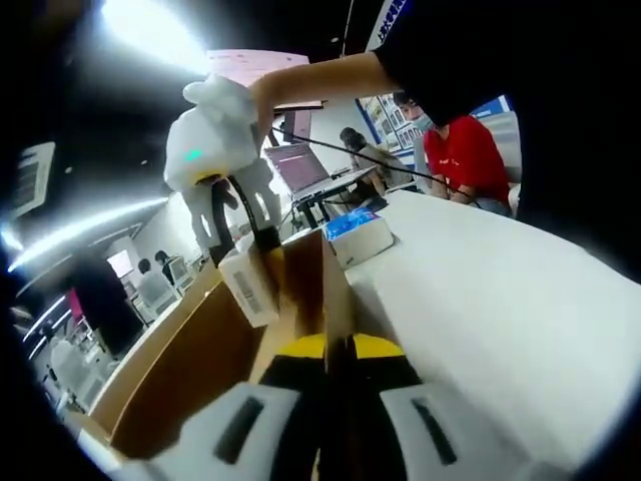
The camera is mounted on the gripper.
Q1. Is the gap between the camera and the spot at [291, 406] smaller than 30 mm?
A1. Nope

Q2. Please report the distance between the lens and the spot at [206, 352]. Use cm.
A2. Close to 16.5 cm.

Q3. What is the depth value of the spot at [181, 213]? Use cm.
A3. It's roughly 347.0 cm from the lens.

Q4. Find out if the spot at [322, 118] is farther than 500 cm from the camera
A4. Nope

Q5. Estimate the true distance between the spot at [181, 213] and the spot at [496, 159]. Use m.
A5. Around 4.763 m, point to point.

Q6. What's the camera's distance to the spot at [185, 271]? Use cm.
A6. 256.1 cm.

